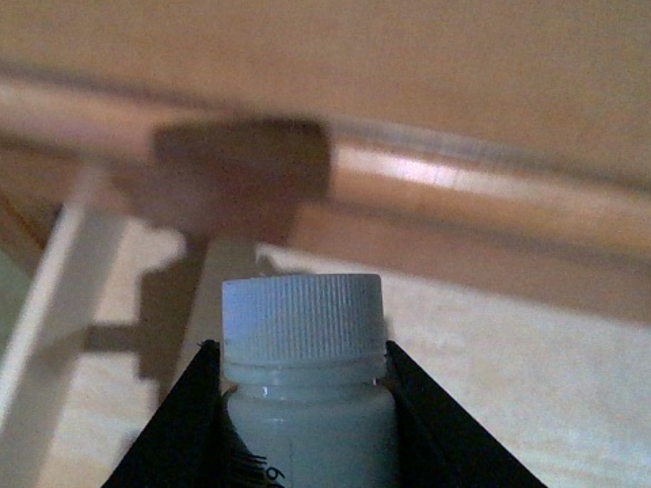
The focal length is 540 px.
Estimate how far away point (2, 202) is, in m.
0.258
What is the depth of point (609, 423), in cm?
30.4
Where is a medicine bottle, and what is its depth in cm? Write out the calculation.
Position in the image: (309, 483)
Edges: (222, 420), (393, 417)
Size in pixels = sqrt((393 - 222)^2 + (420 - 417)^2) = 171 px
Physical size: about 2.5 cm
Distance = focal length * physical size / size in pixels = 540 * 2.5 / 171 = 7.9 cm
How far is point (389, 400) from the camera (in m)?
0.082
